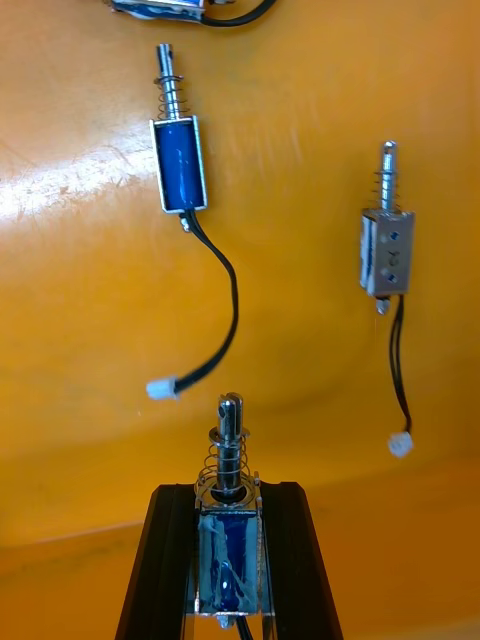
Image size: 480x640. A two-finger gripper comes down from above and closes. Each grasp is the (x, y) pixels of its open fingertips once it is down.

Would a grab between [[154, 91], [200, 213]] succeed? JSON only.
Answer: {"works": false, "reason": "too_narrow"}

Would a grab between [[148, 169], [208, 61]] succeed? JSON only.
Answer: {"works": false, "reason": "finger_hits_object"}

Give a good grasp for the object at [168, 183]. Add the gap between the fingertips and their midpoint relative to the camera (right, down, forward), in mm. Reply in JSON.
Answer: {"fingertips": [[125, 154], [233, 149]], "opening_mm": 37, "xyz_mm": [-18, -55, 137]}

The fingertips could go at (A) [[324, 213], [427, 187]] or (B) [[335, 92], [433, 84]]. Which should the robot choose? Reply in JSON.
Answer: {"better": "A", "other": "misses"}

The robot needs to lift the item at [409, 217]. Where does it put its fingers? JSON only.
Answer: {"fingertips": [[332, 221], [425, 217]]}

